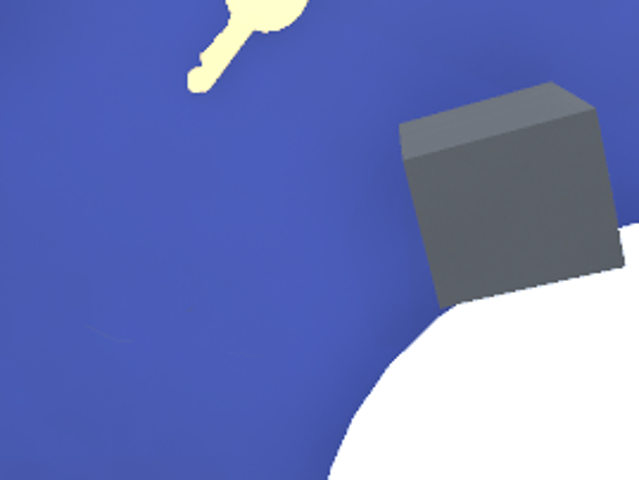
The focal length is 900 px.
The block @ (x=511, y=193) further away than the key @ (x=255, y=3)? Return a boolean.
False

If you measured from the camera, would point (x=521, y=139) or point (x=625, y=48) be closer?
The nearer one is point (x=521, y=139).

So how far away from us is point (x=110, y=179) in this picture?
Point (x=110, y=179) sits about 27.0 cm away.

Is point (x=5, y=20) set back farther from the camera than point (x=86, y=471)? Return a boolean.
False

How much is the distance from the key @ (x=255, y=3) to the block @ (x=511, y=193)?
About 9.1 cm.

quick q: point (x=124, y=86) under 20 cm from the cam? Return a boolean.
False

